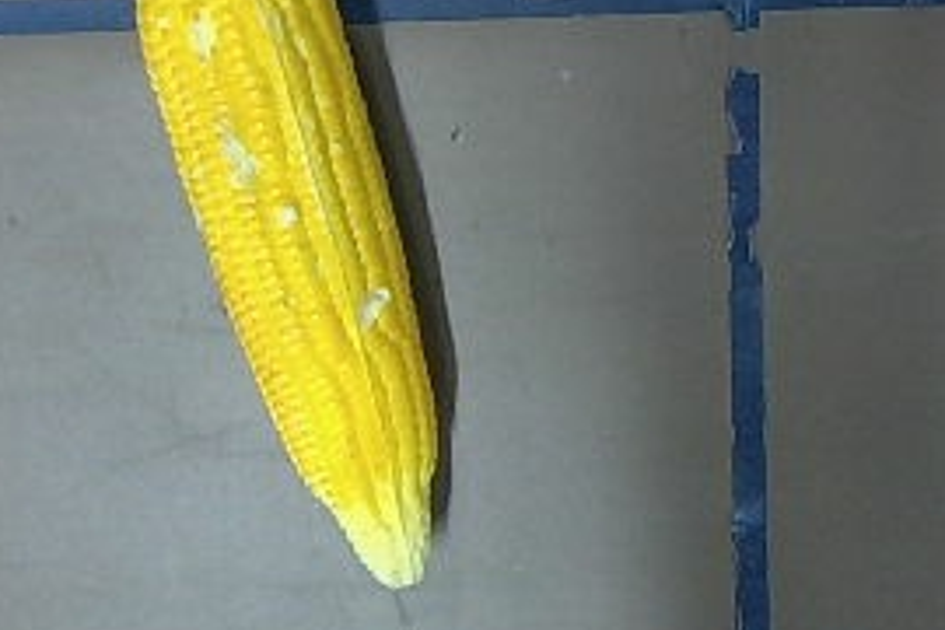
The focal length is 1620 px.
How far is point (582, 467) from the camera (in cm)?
48.3
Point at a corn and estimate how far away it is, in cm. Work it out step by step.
Location: (253, 82)
Endpoints: (222, 288), (397, 237)
Size in pixels = sqrt((397 - 222)**2 + (288 - 237)**2) = 182 px
Real size ~ 4.7 cm
Distance from the camera = focal length * real size / size in pixels = 1620 * 4.7 / 182 = 41.8 cm
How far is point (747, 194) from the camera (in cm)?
47.4
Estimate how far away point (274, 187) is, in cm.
41.6
